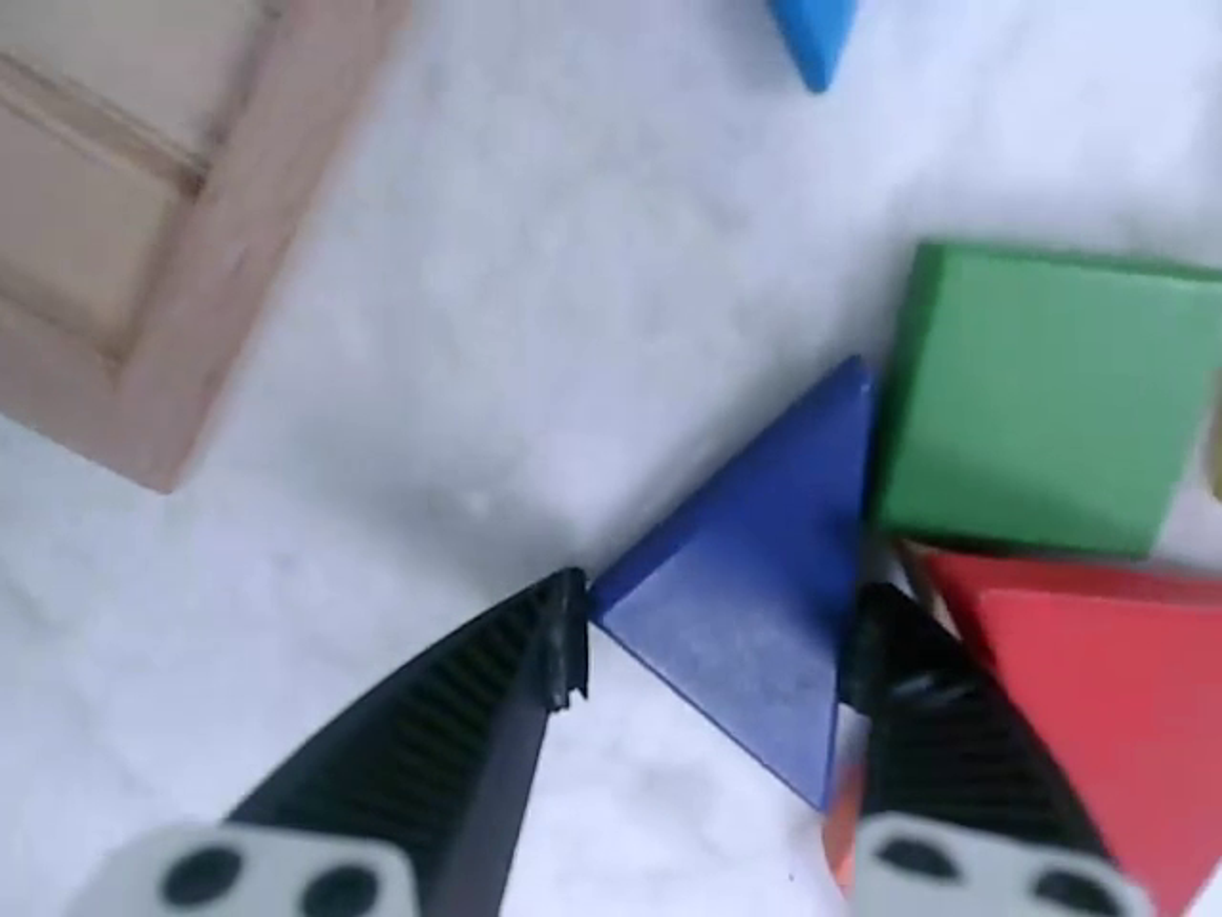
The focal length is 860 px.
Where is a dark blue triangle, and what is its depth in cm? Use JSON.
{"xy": [736, 583], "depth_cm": 10.6}
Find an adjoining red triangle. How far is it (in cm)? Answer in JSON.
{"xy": [1098, 698], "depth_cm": 10.1}
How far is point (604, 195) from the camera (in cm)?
9.6
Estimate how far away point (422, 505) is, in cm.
11.1
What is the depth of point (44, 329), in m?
0.10
